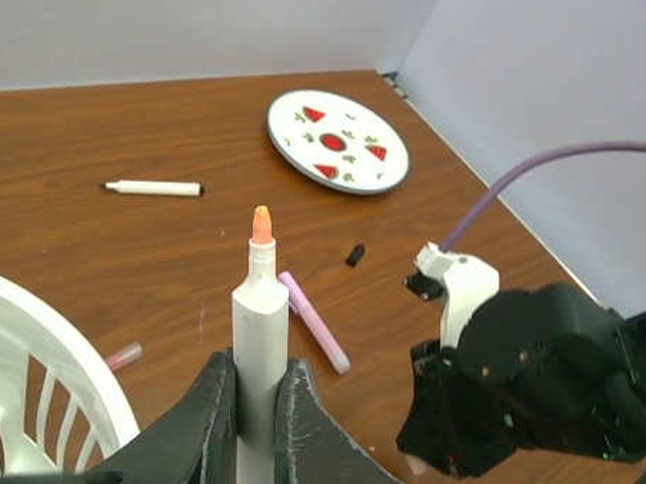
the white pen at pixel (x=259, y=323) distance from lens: 4.8 in
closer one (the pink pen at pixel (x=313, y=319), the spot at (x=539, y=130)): the pink pen at pixel (x=313, y=319)
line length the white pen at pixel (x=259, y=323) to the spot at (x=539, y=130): 32.7 in
